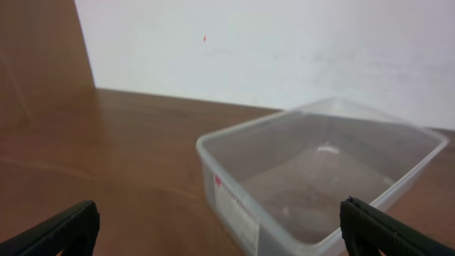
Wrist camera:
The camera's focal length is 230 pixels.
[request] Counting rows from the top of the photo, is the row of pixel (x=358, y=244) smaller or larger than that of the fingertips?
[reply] larger
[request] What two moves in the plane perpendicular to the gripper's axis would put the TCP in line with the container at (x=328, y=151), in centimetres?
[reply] right by 19.7, then down by 17.2
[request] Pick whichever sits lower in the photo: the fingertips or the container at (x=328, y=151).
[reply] the fingertips
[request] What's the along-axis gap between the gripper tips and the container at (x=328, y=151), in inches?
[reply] 12.7
